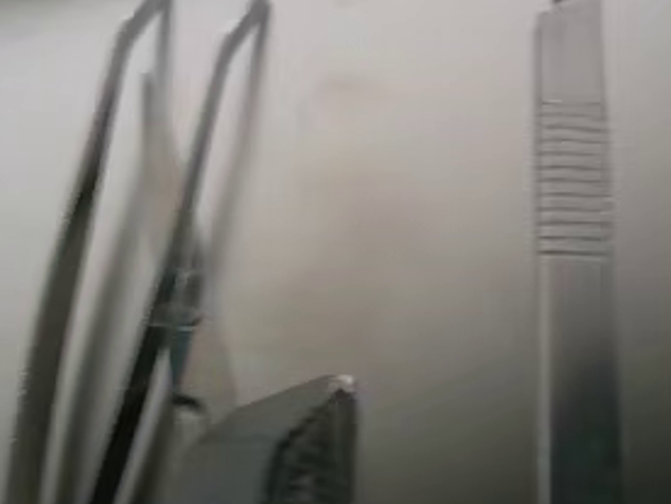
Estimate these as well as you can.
The z-distance from the camera to pixel (227, 193) is 12 cm.
A straight line from pixel (499, 295) to pixel (660, 266) would be 2 cm long.
Relative to the camera, pixel (499, 295) sits at a depth of 11 cm.
From pixel (336, 6) to pixel (227, 193) it is 3 cm.
The range from the camera to pixel (506, 108) is 12 cm.
The distance between the lens and pixel (314, 239) is 11 cm.
The z-distance from the camera to pixel (570, 76) is 12 cm.
The photo places pixel (660, 266) at a depth of 11 cm.
